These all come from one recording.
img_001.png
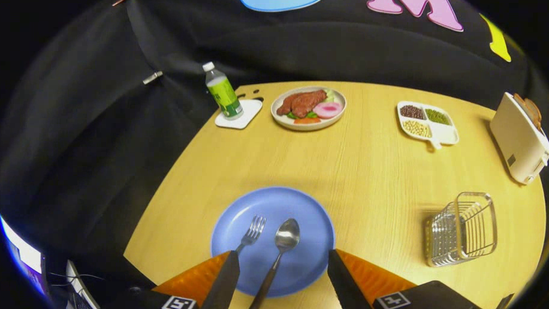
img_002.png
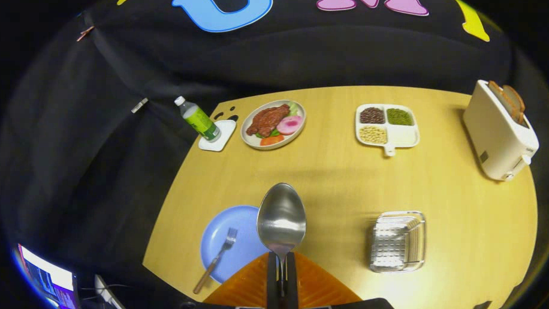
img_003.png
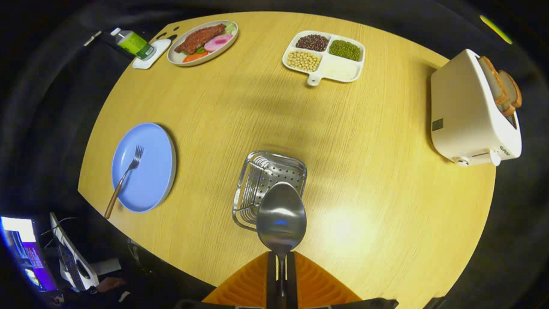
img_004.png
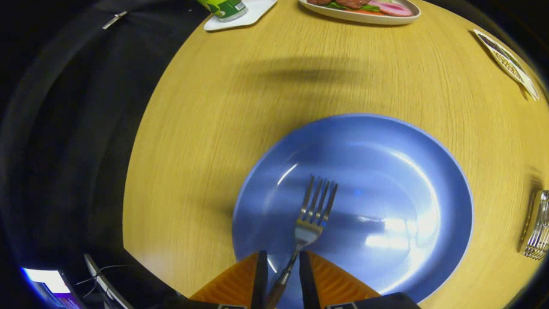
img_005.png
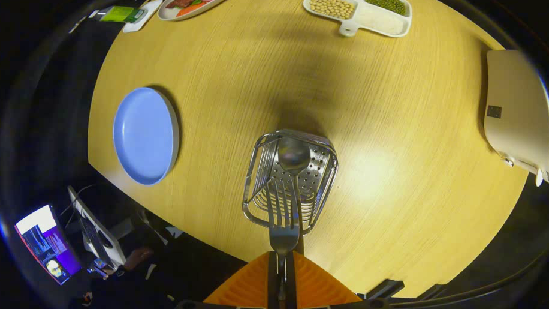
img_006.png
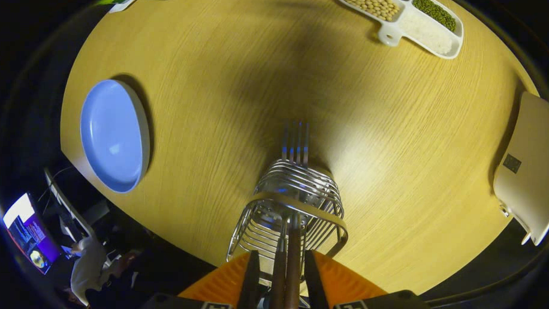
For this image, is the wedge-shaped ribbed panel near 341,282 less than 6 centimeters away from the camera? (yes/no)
No.
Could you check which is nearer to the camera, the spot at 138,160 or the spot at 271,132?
The spot at 271,132.
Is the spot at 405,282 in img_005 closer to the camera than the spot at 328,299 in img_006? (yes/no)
No.
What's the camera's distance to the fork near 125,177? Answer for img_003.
37.4 centimeters.
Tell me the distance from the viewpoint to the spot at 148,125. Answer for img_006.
23.9 centimeters.
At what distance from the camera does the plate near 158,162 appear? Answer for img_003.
36.3 centimeters.
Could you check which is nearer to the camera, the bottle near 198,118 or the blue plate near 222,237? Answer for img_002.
The blue plate.
